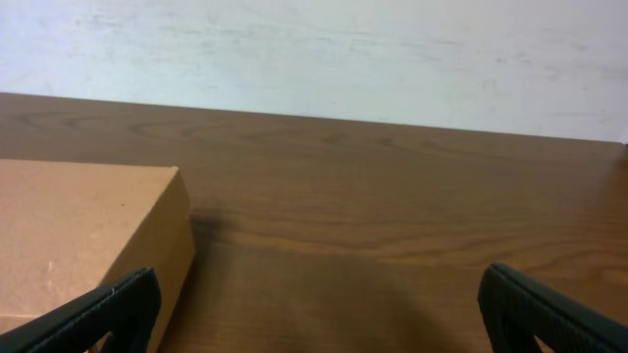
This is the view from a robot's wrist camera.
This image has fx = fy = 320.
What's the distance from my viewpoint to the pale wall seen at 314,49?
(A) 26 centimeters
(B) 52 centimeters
(B) 52 centimeters
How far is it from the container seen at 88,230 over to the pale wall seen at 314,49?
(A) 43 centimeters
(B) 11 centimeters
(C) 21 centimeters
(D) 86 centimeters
(A) 43 centimeters
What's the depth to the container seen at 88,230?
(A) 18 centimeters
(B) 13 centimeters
(A) 18 centimeters
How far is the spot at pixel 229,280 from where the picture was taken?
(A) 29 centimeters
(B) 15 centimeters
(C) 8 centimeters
(A) 29 centimeters
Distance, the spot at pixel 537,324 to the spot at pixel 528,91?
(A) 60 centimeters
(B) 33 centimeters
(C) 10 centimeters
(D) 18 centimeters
(A) 60 centimeters
